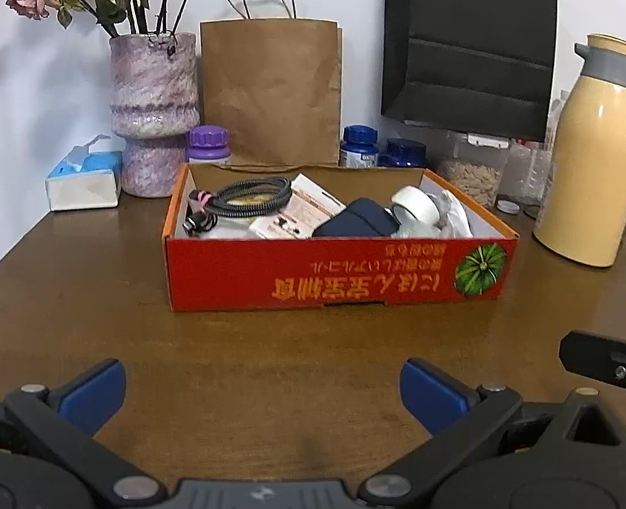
camera-to-surface at (16, 418) distance - 0.070 meters
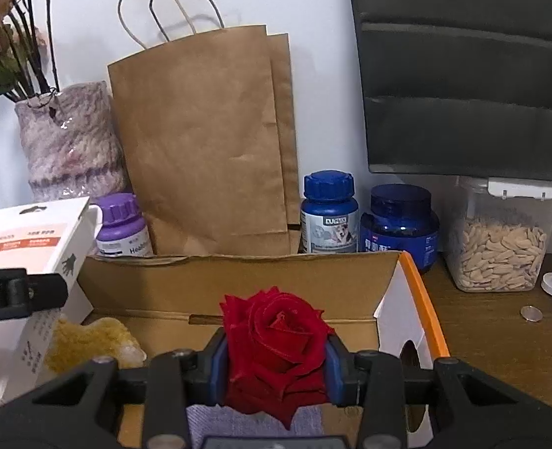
camera-to-surface at (289, 116) distance - 0.386 meters
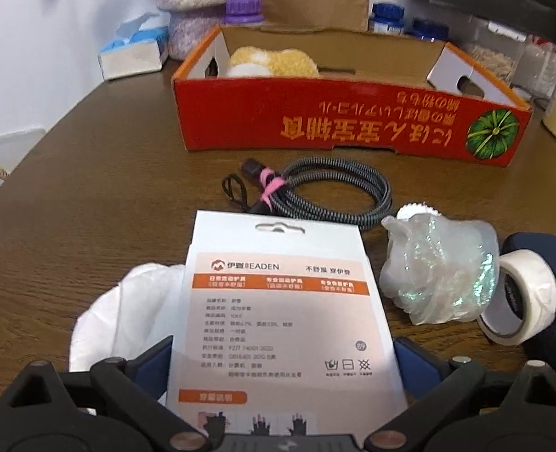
camera-to-surface at (387, 155) distance - 0.300 meters
